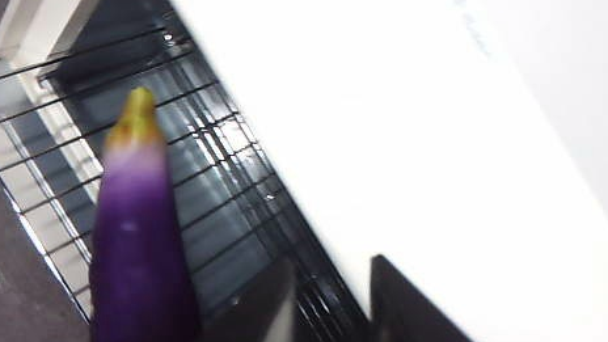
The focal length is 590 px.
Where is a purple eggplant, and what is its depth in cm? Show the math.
Pixel: (146, 316)
Opposite edges: (93, 247), (180, 246)
Span in pixels = √((180 - 93)² + (247 - 246)²) = 87 px
True span ≈ 3.2 cm
Distance from the camera = focal length · true span / span in pixels = 590 · 3.2 / 87 = 21.7 cm
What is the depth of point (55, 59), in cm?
32.4
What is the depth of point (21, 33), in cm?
31.4
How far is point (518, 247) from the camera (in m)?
0.290
